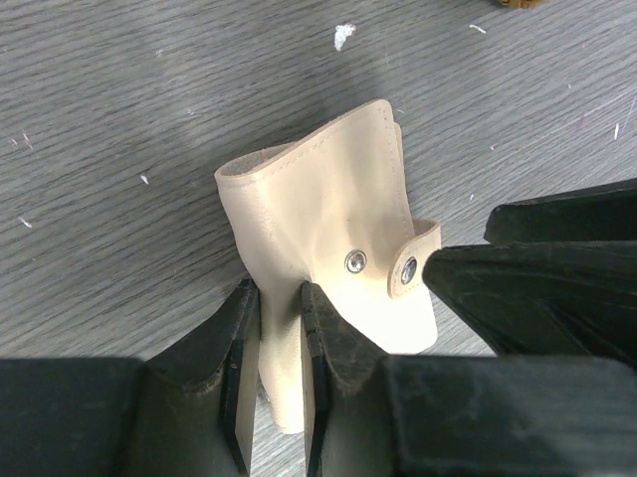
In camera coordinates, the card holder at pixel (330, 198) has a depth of 13.9 centimeters.
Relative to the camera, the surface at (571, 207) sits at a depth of 13.2 centimeters.
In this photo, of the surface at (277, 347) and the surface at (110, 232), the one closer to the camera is the surface at (110, 232).
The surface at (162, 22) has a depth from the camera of 11.9 centimeters.
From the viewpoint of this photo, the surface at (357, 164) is 14.2 centimeters away.
